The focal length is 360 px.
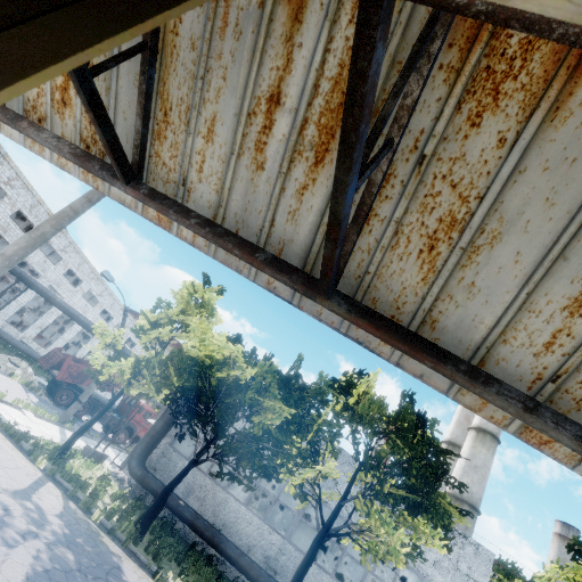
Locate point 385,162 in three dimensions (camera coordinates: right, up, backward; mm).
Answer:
(420, 572, -1579)

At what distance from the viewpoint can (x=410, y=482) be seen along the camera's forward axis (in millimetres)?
14338

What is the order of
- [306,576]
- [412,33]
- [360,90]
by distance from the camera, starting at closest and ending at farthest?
[360,90]
[412,33]
[306,576]

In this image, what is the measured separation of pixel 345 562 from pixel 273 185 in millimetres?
32985

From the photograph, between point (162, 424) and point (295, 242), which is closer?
point (295, 242)

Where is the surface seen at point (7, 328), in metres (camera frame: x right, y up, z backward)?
(-28.24, -3.64, -37.18)

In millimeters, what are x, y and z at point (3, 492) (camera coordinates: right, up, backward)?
(-7334, -5133, -9719)

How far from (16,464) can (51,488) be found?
1346 millimetres

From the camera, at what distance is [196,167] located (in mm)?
2148

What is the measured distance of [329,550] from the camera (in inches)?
1094

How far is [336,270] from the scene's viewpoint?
5.73 ft

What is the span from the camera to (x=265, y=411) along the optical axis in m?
13.9

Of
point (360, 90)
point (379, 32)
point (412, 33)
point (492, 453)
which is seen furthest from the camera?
point (492, 453)

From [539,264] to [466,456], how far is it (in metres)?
36.2

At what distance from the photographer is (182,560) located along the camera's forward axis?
14.3 meters

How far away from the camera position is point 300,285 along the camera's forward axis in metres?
1.95

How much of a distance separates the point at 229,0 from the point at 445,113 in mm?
1186

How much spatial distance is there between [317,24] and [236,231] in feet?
3.65

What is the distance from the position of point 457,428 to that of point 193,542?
31.0 metres

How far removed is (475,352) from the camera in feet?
5.71

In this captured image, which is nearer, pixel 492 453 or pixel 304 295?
pixel 304 295

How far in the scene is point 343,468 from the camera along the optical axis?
20.7 meters
